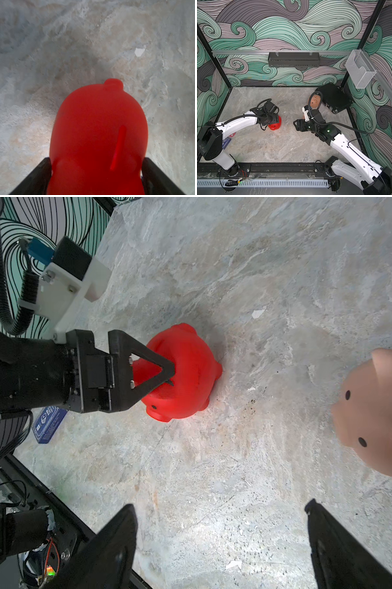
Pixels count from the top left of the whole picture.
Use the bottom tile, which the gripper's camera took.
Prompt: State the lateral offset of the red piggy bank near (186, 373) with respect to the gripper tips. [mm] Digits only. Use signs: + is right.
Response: -40

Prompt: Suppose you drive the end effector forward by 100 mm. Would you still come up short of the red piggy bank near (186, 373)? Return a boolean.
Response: True

